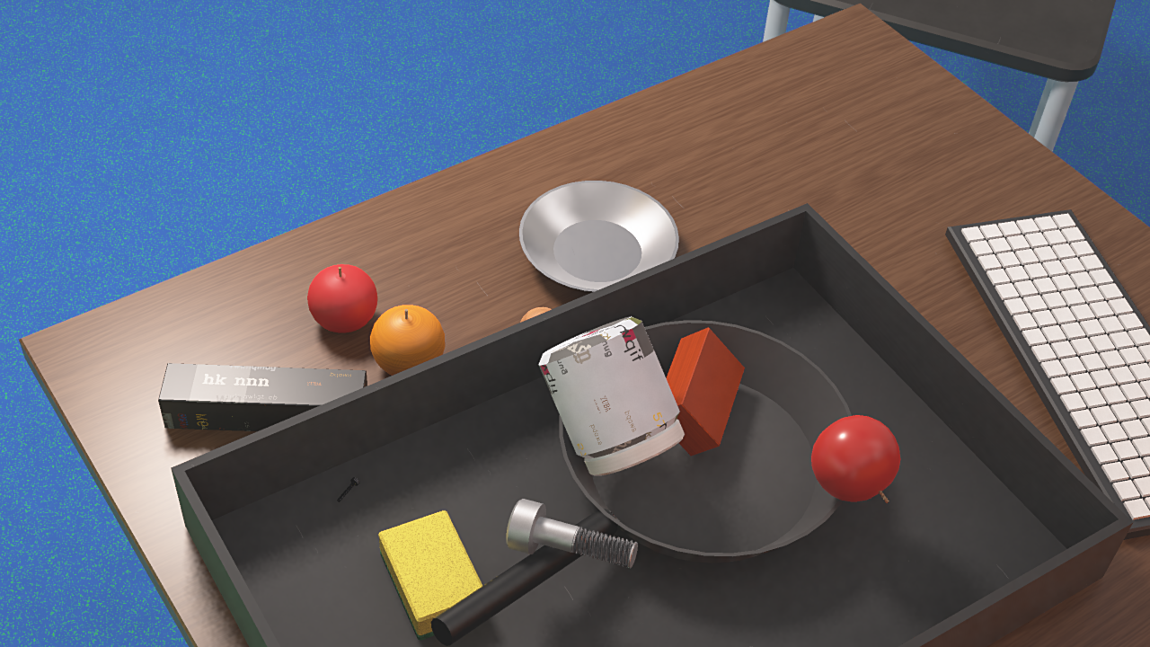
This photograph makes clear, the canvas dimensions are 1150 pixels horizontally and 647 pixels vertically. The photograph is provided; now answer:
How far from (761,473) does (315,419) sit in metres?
0.362

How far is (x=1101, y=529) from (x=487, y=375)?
1.621ft

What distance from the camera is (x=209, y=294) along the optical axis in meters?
1.343

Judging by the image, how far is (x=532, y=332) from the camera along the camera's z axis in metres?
1.242

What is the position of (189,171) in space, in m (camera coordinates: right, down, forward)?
(-0.600, -0.237, 2.340)

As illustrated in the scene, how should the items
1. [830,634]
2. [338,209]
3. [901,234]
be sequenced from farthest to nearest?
[338,209]
[901,234]
[830,634]

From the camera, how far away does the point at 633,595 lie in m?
1.149

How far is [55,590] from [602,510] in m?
0.956

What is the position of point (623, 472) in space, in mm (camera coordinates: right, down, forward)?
(39, 121, 1223)

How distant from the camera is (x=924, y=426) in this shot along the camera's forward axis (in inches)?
50.27

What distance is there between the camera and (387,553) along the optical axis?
113.2cm

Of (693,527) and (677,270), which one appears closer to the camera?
(693,527)

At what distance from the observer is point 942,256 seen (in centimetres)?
142.2

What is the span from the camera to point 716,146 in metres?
1.514

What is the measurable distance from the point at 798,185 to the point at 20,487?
1.084 m

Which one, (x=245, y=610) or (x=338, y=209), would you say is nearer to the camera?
(x=245, y=610)

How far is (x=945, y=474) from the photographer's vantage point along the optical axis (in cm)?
124.3

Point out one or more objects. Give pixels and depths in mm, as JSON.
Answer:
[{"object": "block", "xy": [703, 389], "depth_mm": 1223}, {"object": "box", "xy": [247, 394], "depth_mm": 1219}]
